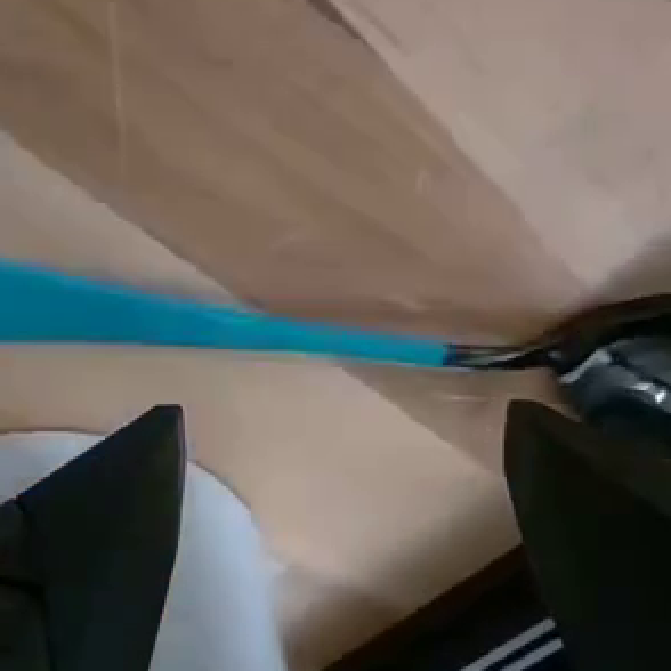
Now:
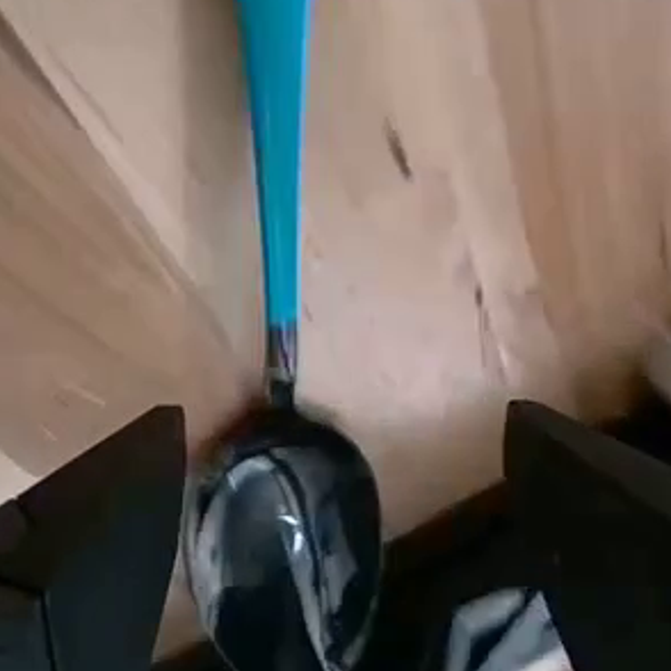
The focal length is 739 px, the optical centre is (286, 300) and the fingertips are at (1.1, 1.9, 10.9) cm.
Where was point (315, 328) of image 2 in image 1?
[613, 197]
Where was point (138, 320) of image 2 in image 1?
[444, 223]
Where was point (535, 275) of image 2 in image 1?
out of view
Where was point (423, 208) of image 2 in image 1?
out of view
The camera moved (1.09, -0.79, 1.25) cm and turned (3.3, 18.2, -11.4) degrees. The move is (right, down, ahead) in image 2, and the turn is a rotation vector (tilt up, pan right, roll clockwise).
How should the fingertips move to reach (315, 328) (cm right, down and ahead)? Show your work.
In image 1: (613, 197)
Lens distortion: small
Without the rotation = (613, 197) rotated by (-3.3, -18.2, 11.4) degrees = (368, 286)
Parallax in x = 368 − 315 = 53 px
Pixels from centre = 368 − 286 = 82 px
Depth = (focal length × move right − pixels from centre × move ahead) / parallax = (739 × 1.09 − 82 × 1.25) / 53 = (805.51 − 102.5) / 53 = 703.01 / 53 = 13.3 cm
Right of the camera = (x − centre x) × depth / focal length = (315 − 286) × 13.3 / 739 = 0.5 cm
Down from the camera = (y − centre y) × depth / focal length = (328 − 300) × 13.3 / 739 = 0.5 cm
Offset = (right, down, depth) − fingertips = (0.5, 0.5, 13.3) − (1.1, 1.9, 10.9) = (-0.6, -1.4, 2.4) cm
Would the fingertips close on that exact spot? no
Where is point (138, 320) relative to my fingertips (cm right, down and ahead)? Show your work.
In image 1: (444, 223)
Lens distortion: small
Without the rotation = (444, 223) rotated by (-3.3, -18.2, 11.4) degrees = (216, 276)
Parallax in x = 216 − 138 = 78 px
Pixels from centre = 216 − 286 = -70 px
Depth = (focal length × move right − pixels from centre × move ahead) / parallax = (739 × 1.09 − (-70) × 1.25) / 78 = (805.51 − (-87.5)) / 78 = 893.01 / 78 = 11.4 cm
Right of the camera = (x − centre x) × depth / focal length = (138 − 286) × 11.4 / 739 = -2.3 cm
Down from the camera = (y − centre y) × depth / focal length = (320 − 300) × 11.4 / 739 = 0.3 cm
Offset = (right, down, depth) − fingertips = (-2.3, 0.3, 11.4) − (1.1, 1.9, 10.9) = (-3.4, -1.6, 0.5) cm
Would the fingertips close on that exact spot? maybe
